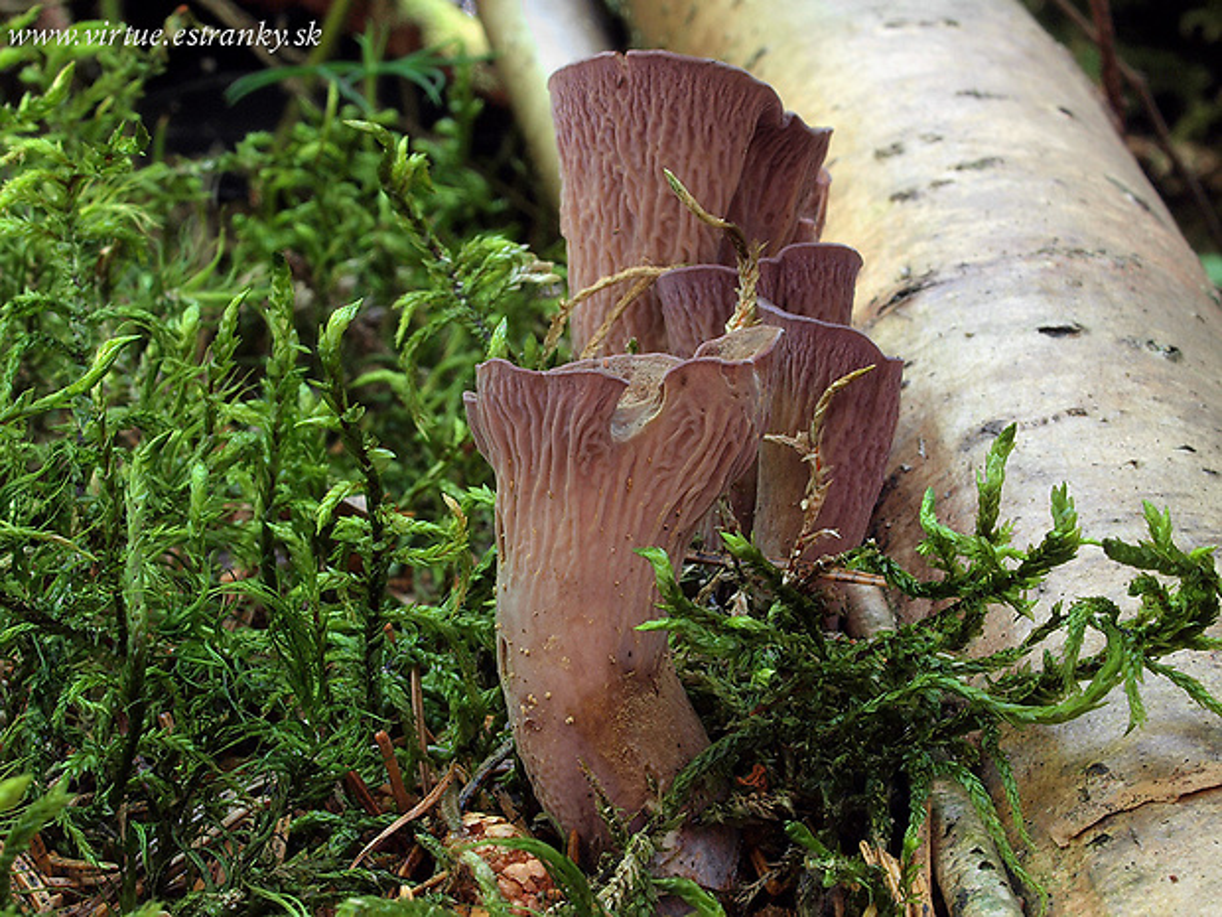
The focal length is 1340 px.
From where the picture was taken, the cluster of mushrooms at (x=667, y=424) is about 0.20 m away.
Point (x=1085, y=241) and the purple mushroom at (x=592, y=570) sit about 0.14 m from each other.
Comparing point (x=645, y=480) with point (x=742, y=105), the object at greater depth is point (x=742, y=105).
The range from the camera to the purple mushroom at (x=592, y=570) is 0.20 m.
